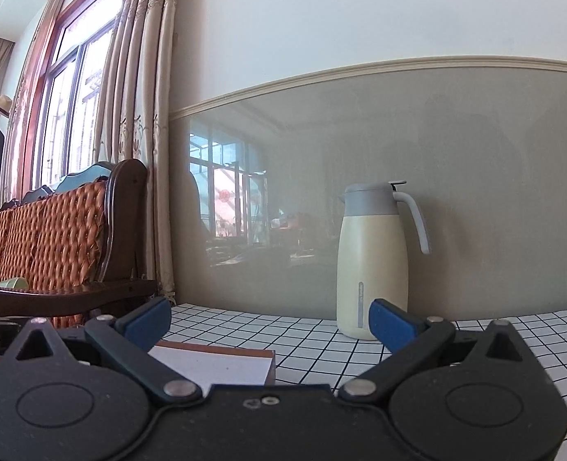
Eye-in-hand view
The distance between the camera and point x=202, y=315 comes out to sixty-six centimetres.
Point x=67, y=3 is farther from the camera than point x=360, y=363 by one hundred four centimetres.
Measured point to point, point x=452, y=277 and point x=97, y=326 are sixty-two centimetres apart.
The scene depth at point x=111, y=283 is sixty-six centimetres.
The picture puts point x=503, y=179 at a depth of fifty-one centimetres.
Between point x=452, y=277 and point x=97, y=326, the lens is nearest to point x=97, y=326.
Measured point to point, point x=67, y=3 and point x=111, y=283 are two hundred forty-five centimetres apart.
